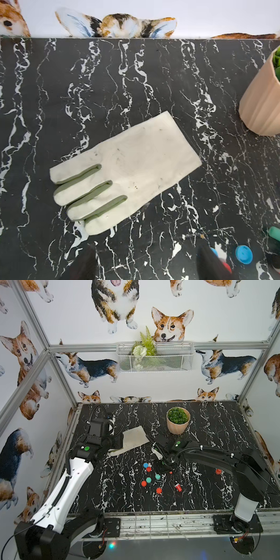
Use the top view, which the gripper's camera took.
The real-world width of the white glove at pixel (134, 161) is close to 0.13 metres.
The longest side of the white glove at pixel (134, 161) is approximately 0.25 metres.
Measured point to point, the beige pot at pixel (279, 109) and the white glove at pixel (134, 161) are 0.27 metres apart.
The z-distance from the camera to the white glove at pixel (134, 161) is 0.33 metres.
